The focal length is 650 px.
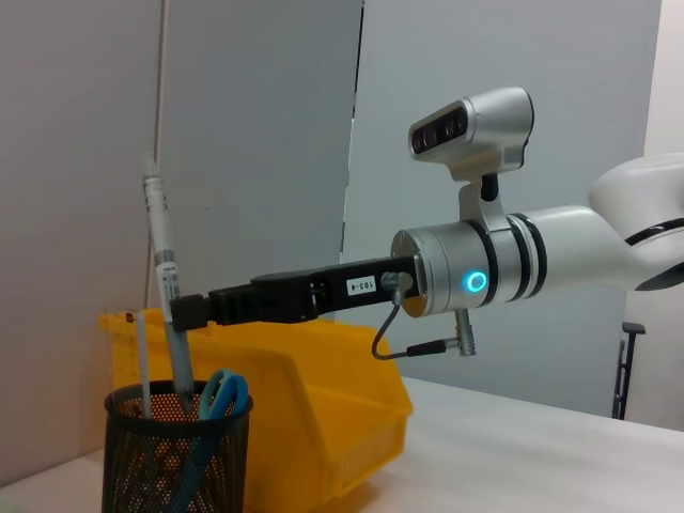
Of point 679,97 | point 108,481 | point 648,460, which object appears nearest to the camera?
point 108,481

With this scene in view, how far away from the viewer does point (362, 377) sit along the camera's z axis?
1.811ft

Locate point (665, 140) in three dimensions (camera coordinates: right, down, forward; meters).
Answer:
(1.209, -0.433, 2.405)

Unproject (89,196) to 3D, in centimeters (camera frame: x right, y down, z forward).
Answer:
(-19.5, -5.0, 52.1)

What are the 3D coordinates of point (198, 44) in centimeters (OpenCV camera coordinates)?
(-12.8, -20.1, 61.5)

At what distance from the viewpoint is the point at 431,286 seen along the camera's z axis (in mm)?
404

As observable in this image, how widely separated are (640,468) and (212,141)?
51.8cm

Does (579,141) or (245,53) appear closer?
(245,53)

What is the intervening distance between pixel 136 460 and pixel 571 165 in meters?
0.73

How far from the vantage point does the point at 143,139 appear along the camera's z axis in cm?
56.5

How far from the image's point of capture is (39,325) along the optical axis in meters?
0.49

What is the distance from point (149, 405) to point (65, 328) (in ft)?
0.58

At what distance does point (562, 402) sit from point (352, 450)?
0.55m

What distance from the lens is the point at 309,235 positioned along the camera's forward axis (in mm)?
863

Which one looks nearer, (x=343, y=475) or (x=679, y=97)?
(x=343, y=475)

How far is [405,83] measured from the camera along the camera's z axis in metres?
0.93

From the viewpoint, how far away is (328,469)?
16.77 inches

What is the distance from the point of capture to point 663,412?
2393 mm

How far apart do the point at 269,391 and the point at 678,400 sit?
2347 mm

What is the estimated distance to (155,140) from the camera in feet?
1.90

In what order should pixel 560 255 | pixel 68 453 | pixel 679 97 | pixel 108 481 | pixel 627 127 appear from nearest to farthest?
pixel 108 481 < pixel 560 255 < pixel 68 453 < pixel 627 127 < pixel 679 97

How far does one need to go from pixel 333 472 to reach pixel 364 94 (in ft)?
2.10

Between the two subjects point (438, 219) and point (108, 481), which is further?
point (438, 219)
